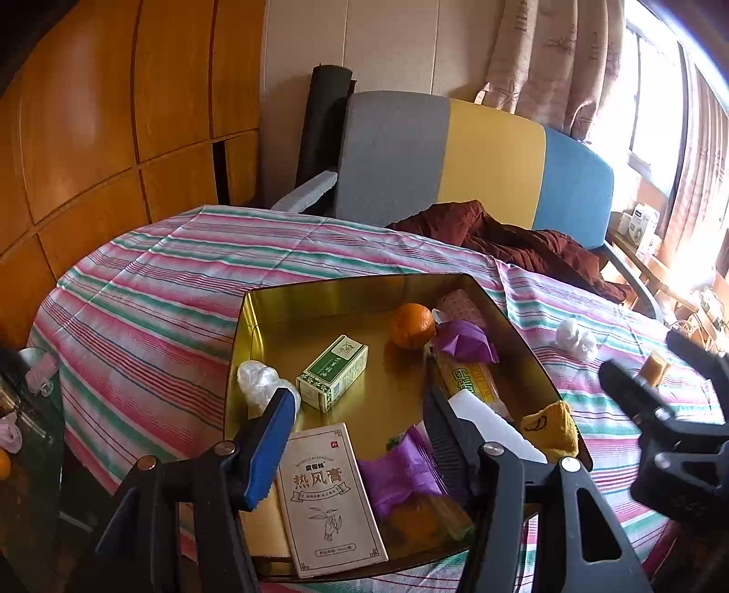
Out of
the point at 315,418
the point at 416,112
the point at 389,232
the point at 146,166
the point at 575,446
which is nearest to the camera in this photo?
the point at 575,446

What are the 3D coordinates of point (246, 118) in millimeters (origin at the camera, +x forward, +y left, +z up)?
(967, 510, 914)

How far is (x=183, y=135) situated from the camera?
0.675 meters

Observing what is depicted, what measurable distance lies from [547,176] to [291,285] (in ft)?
3.314

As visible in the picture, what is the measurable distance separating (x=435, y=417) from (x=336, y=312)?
0.249 m

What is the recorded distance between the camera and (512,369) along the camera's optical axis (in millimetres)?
266

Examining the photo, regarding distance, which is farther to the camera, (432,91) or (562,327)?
(432,91)

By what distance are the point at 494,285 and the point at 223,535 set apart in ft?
1.504

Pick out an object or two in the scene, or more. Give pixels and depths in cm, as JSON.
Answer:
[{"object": "gold tin tray", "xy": [319, 301], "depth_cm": 32.3}, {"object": "purple wrapper", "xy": [462, 341], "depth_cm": 25.4}, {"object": "white block", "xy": [490, 422], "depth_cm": 18.4}, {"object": "striped cloth", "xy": [150, 283], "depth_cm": 37.9}, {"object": "yellow sock", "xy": [551, 428], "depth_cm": 17.1}, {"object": "beige box", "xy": [326, 494], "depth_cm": 14.1}]

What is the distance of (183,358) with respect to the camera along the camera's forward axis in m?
0.276

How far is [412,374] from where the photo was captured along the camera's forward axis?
0.281m

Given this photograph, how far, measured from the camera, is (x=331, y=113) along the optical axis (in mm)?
899

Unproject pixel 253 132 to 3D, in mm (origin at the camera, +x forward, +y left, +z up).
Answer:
(1053, 502, 888)

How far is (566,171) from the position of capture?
2.370 feet

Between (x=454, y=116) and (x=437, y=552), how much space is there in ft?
3.644

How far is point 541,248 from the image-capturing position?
0.546m

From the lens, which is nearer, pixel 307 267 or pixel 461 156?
pixel 307 267

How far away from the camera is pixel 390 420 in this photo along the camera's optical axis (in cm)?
24.1
